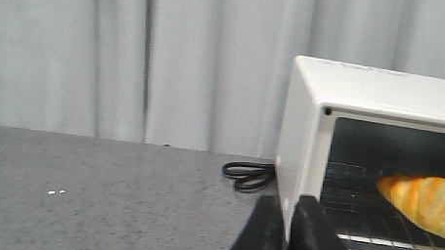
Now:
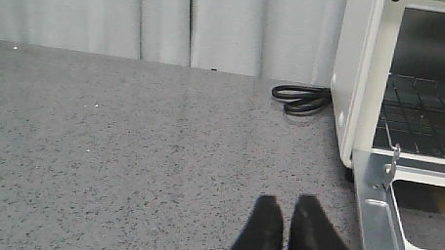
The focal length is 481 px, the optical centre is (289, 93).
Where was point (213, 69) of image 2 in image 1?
[166, 145]
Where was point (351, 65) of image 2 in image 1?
[294, 159]
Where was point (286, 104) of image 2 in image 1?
[235, 181]
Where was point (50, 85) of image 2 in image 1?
[13, 170]
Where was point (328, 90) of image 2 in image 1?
[272, 166]
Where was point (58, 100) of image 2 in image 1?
[23, 187]
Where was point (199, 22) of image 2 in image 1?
[154, 103]
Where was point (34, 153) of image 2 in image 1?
[9, 248]
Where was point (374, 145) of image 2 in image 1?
hidden
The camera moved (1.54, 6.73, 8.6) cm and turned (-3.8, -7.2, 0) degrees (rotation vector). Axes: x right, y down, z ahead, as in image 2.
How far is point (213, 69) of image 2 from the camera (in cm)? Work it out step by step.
Match in image 1: (166, 145)
Lens distortion: small
With the camera's turn undone = (166, 145) rotated by (3.8, 7.2, 0) degrees = (229, 112)
Parallax in y = 112 - 69 = 43 px
Pixels from centre = 112 - 93 = 19 px
Depth = (focal length * move down - pixels from centre * move ahead) / parallax = (481 * 6.73 - 19 * 8.6) / 43 = (3237.13 - 163.4) / 43 = 3073.73 / 43 = 71.5 cm
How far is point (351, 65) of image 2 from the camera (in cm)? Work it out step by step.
Match in image 1: (294, 159)
Lens distortion: small
With the camera's turn undone = (294, 159) rotated by (3.8, 7.2, 0) degrees = (355, 127)
Parallax in y = 127 - 65 = 62 px
Pixels from centre = 127 - 93 = 34 px
Depth = (focal length * move down - pixels from centre * move ahead) / parallax = (481 * 6.73 - 34 * 8.6) / 62 = (3237.13 - 292.4) / 62 = 2944.73 / 62 = 47.5 cm
